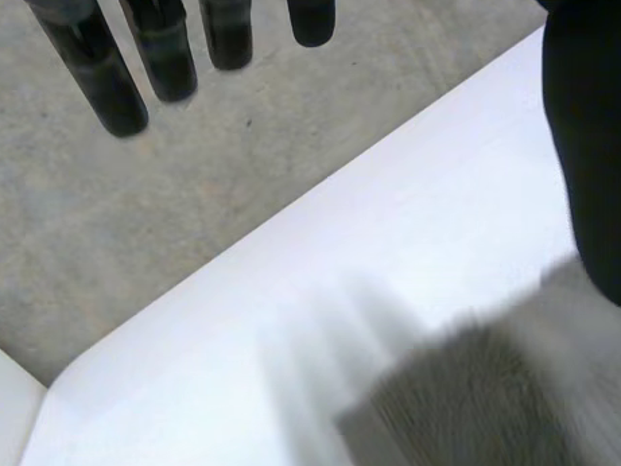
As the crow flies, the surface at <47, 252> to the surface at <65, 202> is 6.1 cm.
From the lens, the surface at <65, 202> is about 56.3 cm away.
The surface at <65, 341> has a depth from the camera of 61.3 cm.
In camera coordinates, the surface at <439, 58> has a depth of 58.9 cm.
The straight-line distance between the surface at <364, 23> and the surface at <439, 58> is 9.5 cm.
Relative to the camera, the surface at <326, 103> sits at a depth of 58.4 cm.
